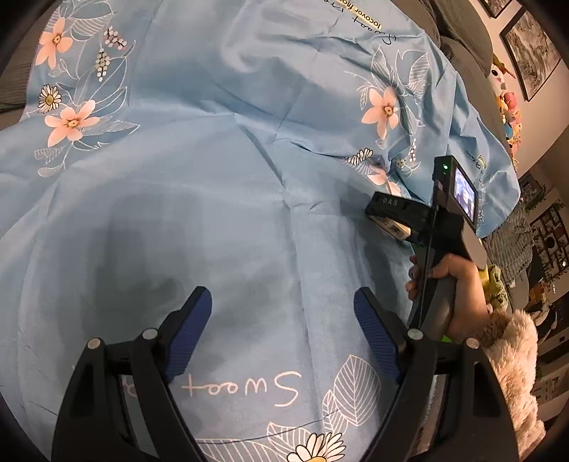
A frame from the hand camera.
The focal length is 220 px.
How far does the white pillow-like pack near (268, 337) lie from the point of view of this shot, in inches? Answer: I can't tell, because I don't see any white pillow-like pack.
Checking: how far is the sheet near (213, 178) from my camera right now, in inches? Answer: Estimated at 8.8 inches.
